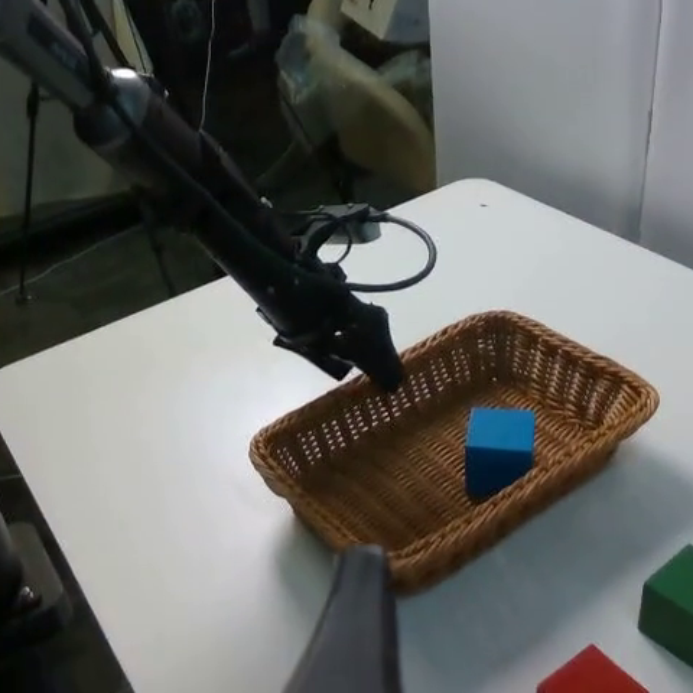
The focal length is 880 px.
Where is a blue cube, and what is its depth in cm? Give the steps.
Position in the image: (500, 433)
Edge pixels: (465, 454), (533, 454)
Size in the image = 533 - 465 = 68 px
Physical size ~ 5.1 cm
Depth = focal length * physical size / size in the image = 880 * 5.1 / 68 = 66.0 cm
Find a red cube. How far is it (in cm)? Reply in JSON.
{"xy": [589, 672], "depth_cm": 53.3}
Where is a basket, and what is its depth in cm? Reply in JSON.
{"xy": [365, 461], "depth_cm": 76.5}
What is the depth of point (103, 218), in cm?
307.5
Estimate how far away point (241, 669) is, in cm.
62.2
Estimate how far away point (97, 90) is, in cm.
53.1
